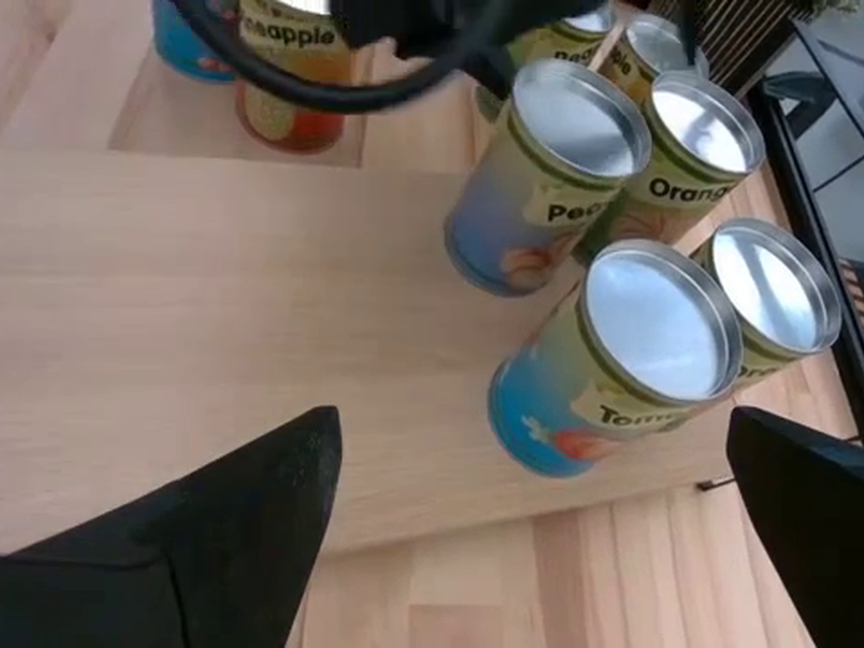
Query: Right or left: which way to slide the gripper toward the orange corn can at 290,35?
Result: left
Query: I need the approach-axis distance from the fingertips to the orange corn can at 290,35. (in centimetres)
Result: 25.3
Query: Would you say the end effector should go up or down, in its camera view, to point directly at the orange corn can at 290,35?
Result: up
